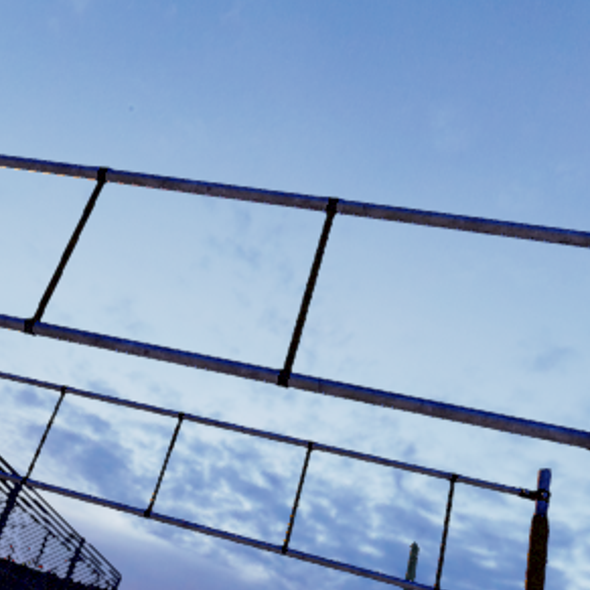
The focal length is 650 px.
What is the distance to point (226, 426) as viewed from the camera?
2.94 m

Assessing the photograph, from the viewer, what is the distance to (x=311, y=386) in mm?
1391

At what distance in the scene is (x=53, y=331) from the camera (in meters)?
1.46

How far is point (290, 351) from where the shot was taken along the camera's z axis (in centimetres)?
145

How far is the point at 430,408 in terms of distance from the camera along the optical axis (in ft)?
4.47

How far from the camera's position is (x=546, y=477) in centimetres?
283

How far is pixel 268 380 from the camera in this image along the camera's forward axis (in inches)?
55.3
